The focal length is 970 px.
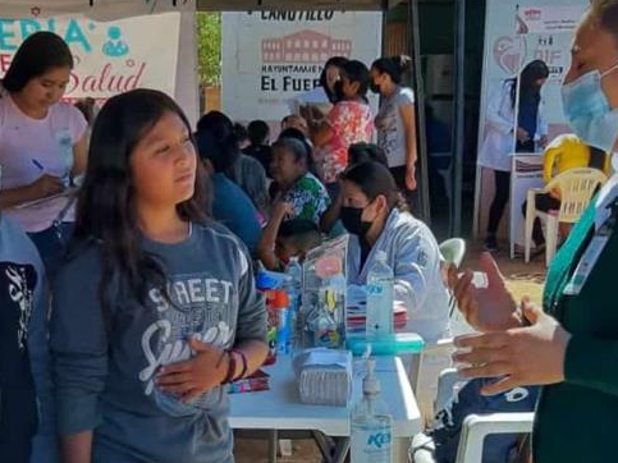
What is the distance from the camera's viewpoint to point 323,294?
3.61 m

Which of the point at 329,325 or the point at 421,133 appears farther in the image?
the point at 421,133

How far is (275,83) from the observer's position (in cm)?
1153

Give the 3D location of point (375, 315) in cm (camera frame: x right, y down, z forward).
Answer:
(24, 30, 354)

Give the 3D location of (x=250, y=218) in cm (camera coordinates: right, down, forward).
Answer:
(-30, -7, 500)

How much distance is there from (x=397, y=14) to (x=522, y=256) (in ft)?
13.1

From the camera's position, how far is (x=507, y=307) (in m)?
1.98

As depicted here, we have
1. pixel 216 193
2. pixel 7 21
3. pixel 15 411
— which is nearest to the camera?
pixel 15 411

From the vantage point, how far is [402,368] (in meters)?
3.27

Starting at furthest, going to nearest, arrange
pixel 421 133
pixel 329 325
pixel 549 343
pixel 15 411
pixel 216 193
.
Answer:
pixel 421 133 > pixel 216 193 > pixel 329 325 > pixel 15 411 > pixel 549 343

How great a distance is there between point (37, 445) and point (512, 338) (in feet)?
3.86

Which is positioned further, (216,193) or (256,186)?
(256,186)

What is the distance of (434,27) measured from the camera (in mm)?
13445

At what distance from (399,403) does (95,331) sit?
1.10m

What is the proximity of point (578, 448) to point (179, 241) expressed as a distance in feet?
3.32

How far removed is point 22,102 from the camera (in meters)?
4.26

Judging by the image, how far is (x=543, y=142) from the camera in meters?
11.1

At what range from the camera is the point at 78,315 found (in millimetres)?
2119

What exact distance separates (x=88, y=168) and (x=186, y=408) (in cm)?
61

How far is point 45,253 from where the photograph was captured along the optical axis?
3710mm

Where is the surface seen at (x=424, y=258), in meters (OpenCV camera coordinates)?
(0.47, 0.11, 4.03)

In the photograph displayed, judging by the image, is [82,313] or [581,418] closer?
[581,418]

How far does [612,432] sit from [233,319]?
3.16 ft
